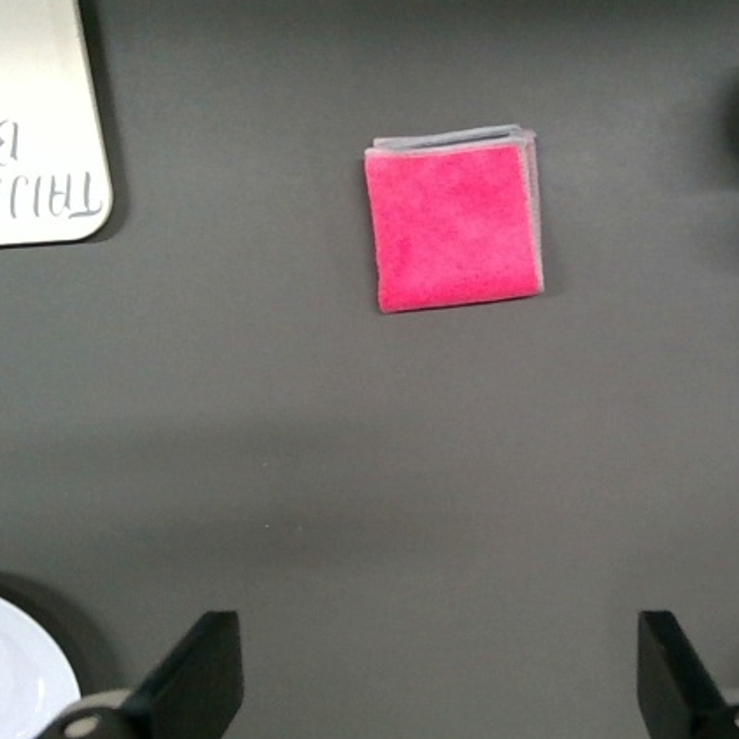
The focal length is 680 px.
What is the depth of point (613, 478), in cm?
54.2
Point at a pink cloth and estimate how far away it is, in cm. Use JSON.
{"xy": [456, 226], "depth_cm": 48.2}
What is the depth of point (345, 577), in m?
0.556
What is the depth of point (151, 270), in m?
0.500
